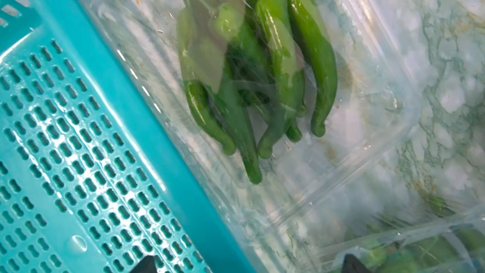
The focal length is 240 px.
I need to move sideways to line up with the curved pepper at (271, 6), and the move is 1.6 centimetres right.
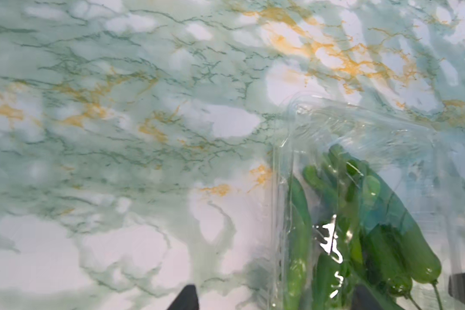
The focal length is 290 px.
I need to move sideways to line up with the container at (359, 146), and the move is 8.1 centimetres right.
